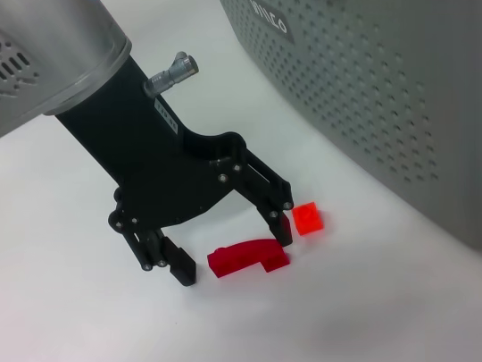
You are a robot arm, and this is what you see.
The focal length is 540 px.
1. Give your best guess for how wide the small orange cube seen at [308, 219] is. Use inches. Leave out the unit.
0.6
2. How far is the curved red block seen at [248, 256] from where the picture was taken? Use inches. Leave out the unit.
12.9
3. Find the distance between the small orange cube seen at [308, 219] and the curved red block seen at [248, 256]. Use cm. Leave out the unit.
4.4
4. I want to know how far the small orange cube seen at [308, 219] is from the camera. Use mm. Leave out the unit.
333
